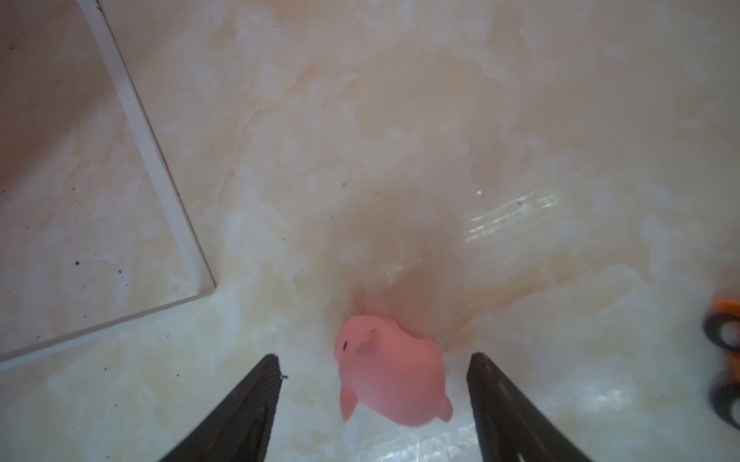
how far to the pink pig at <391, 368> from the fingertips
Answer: 0.3 inches
